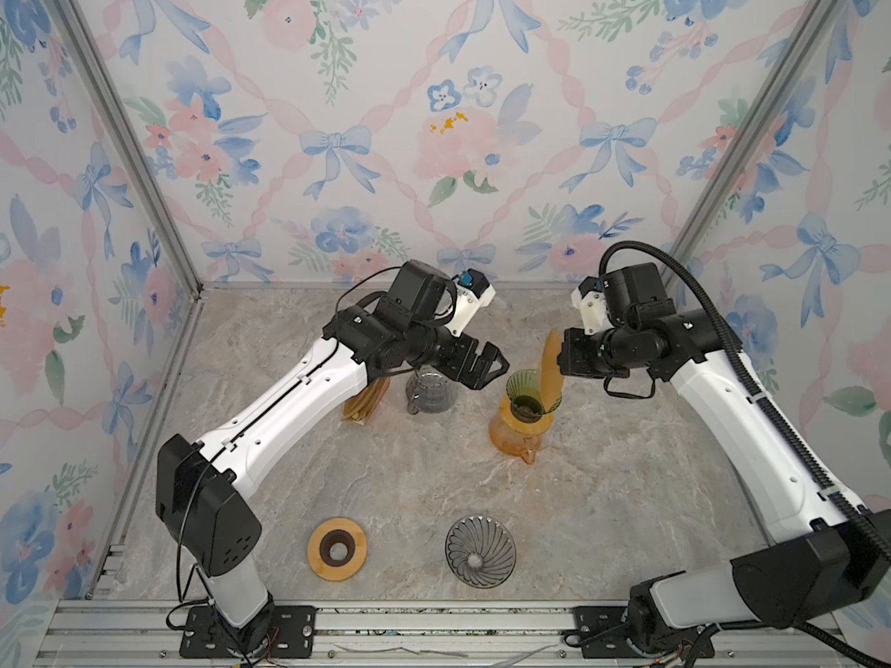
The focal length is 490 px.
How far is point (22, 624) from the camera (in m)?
0.705
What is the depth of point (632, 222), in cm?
114.4
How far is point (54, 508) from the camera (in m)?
0.766
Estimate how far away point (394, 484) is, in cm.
91.8
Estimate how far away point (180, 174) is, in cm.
104.4
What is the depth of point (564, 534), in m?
0.861
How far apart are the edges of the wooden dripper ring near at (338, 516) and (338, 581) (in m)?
0.101
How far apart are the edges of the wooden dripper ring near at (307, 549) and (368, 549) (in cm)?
10.2
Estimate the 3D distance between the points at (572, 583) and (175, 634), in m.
0.633
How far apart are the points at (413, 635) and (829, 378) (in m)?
0.787
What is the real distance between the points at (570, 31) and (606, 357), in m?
0.593
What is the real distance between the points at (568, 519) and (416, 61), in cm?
87.4
